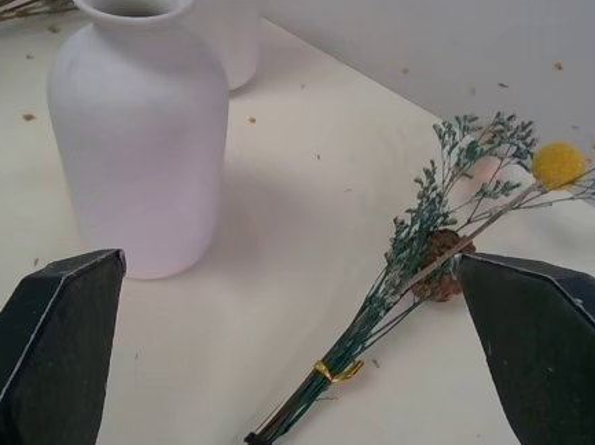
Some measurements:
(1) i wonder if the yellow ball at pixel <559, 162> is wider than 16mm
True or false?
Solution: true
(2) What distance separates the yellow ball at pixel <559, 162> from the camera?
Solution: ~301mm
